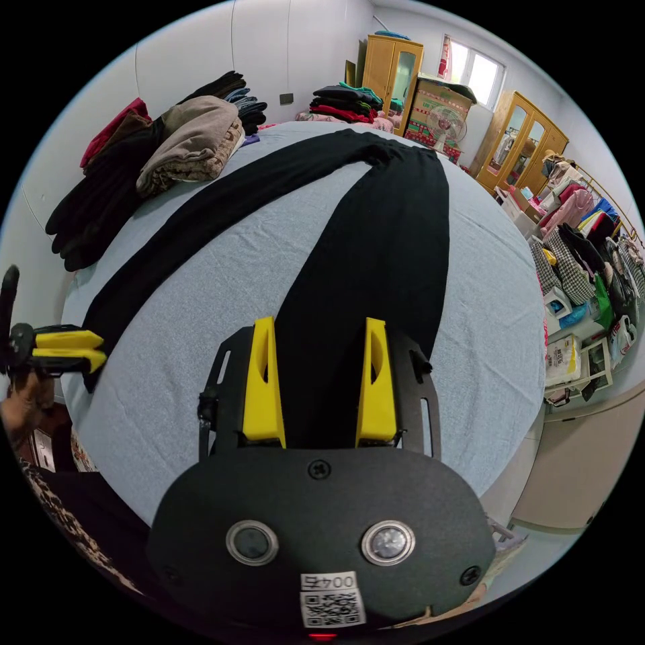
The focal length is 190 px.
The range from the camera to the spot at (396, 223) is 0.171 m.
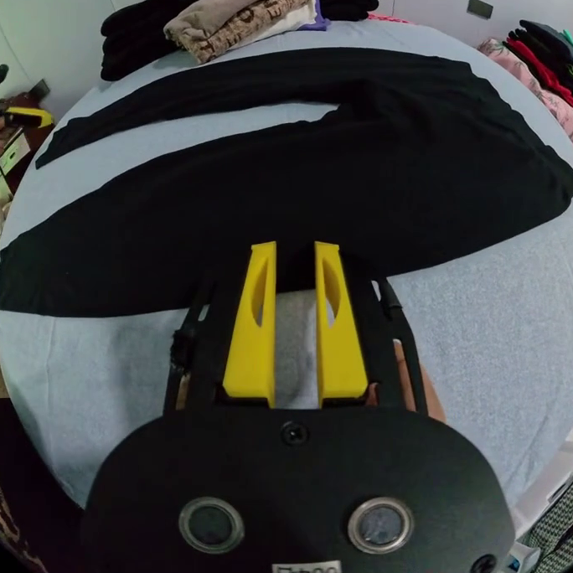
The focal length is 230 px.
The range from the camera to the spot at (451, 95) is 0.228 m.
